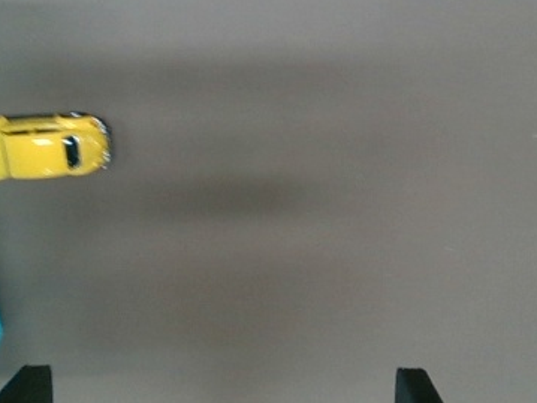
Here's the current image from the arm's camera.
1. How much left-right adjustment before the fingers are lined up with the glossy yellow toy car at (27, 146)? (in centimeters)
16.5 cm left.
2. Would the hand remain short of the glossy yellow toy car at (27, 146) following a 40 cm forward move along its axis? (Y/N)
N.
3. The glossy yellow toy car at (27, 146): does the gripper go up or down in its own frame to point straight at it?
Up.
